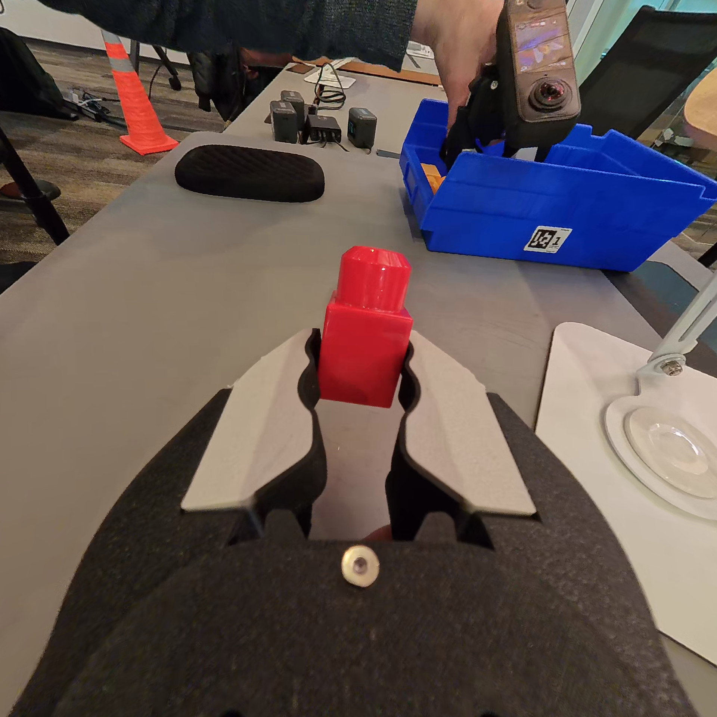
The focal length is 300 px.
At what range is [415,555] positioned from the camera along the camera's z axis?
51mm

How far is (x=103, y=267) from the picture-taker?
0.260m

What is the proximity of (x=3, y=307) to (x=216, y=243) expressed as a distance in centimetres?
16.3

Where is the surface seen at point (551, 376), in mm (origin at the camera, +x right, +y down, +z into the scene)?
(155, 15, 241)

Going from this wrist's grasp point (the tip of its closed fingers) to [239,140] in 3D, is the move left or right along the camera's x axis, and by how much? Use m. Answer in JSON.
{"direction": "left", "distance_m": 0.200}

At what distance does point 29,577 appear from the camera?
128 mm

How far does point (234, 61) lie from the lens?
157.2 centimetres

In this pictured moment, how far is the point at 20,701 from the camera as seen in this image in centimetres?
3.9

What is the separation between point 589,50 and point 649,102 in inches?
175.89

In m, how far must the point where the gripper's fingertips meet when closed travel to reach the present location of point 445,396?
0.063

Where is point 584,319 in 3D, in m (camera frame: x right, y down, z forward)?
(0.227, -0.039, 0.302)

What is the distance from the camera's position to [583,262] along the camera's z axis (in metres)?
0.363

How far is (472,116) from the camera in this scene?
0.891ft

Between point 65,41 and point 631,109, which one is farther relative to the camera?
point 65,41

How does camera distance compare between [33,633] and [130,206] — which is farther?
[130,206]

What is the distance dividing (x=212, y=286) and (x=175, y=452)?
0.225 metres

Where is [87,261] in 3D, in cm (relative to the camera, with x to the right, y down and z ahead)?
(-23.6, -8.4, 26.2)

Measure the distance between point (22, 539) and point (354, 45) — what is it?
0.416 meters

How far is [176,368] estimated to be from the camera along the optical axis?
205 millimetres

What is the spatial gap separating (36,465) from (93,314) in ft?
0.382

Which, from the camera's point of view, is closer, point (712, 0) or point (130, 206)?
point (130, 206)

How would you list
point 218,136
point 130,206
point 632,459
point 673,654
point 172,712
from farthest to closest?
1. point 218,136
2. point 130,206
3. point 632,459
4. point 673,654
5. point 172,712

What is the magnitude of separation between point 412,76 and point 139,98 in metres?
1.848

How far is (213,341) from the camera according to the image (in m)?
0.223

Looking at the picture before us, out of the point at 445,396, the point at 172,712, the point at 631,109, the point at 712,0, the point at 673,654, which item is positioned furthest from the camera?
the point at 712,0

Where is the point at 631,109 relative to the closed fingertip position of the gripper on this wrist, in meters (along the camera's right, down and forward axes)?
(0.773, -0.696, 0.711)

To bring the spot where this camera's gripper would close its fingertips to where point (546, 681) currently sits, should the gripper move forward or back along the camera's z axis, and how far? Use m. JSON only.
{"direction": "back", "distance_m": 0.104}
